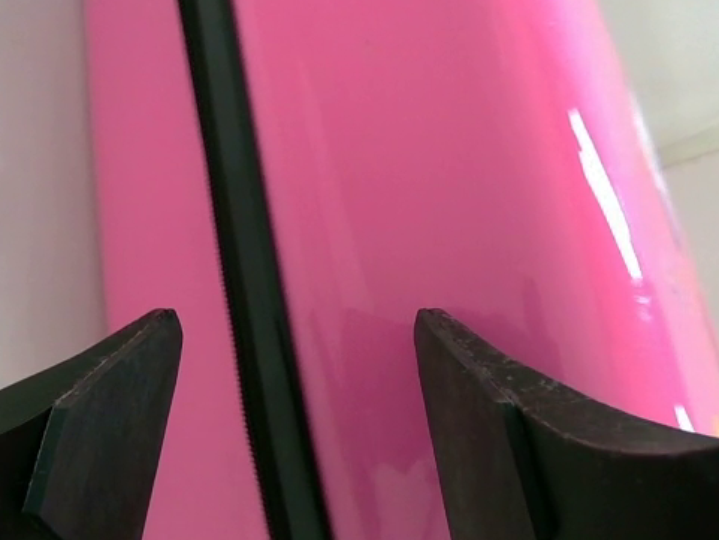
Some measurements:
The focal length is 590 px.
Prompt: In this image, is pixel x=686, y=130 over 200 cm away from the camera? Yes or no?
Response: No.

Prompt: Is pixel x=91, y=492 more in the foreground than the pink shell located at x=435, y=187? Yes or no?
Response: Yes.

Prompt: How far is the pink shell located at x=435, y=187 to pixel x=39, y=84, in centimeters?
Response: Around 20.6 cm.

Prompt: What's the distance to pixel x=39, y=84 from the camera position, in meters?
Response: Estimated at 0.252 m.

